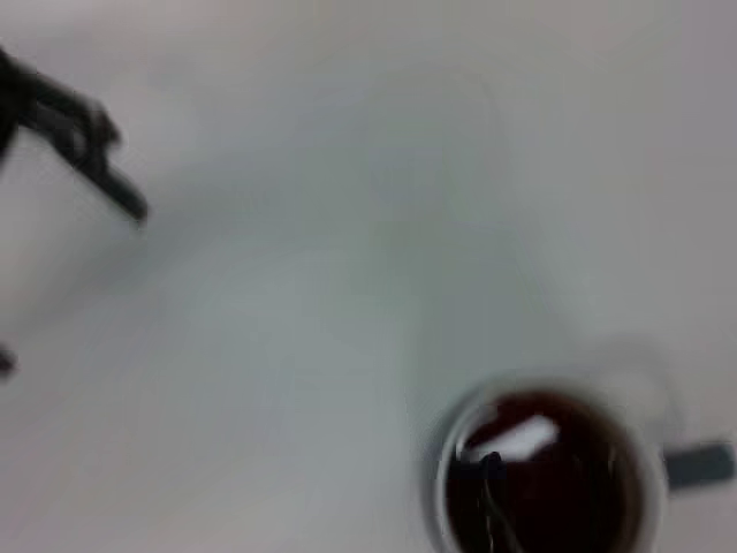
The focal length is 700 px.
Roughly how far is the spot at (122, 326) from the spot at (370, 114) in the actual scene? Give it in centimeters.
17.1
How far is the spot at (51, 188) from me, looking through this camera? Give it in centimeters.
38.3
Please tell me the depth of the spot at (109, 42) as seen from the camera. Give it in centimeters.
40.0
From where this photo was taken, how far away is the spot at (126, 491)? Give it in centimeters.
34.1
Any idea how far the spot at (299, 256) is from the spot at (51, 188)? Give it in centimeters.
14.4
